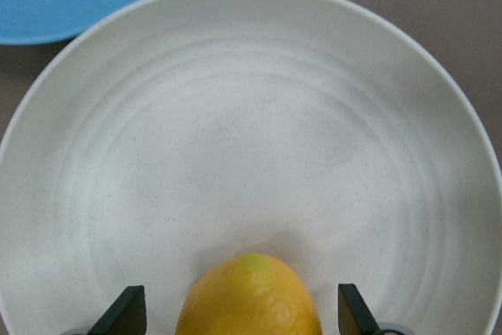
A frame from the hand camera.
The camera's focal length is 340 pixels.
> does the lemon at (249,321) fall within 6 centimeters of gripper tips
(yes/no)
Yes.
